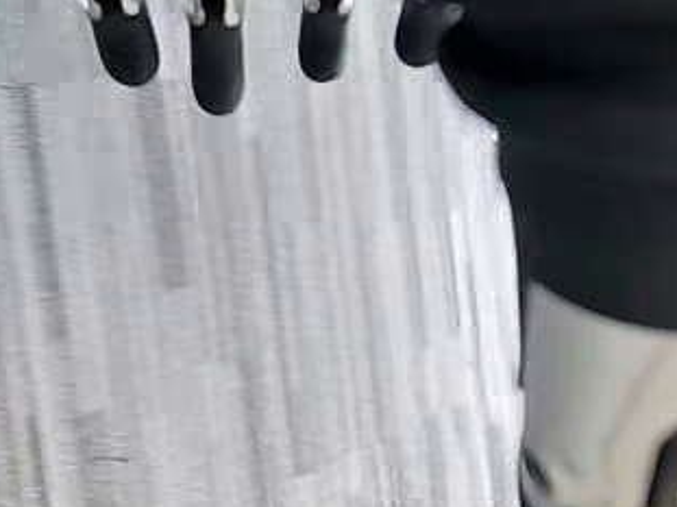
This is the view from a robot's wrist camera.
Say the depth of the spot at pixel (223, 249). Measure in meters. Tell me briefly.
Estimated at 0.705 m.
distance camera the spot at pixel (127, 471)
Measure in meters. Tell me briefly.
0.648 m.
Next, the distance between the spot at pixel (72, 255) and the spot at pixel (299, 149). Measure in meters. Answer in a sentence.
They're about 0.292 m apart.
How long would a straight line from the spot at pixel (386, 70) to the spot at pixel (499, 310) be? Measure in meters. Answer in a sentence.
It comes to 0.397 m.
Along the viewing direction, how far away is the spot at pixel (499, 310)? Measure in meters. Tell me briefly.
Looks like 1.007 m.
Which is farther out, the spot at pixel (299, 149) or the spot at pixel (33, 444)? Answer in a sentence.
The spot at pixel (299, 149) is the more distant one.
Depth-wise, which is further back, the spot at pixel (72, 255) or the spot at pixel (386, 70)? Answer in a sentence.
The spot at pixel (386, 70) is further.
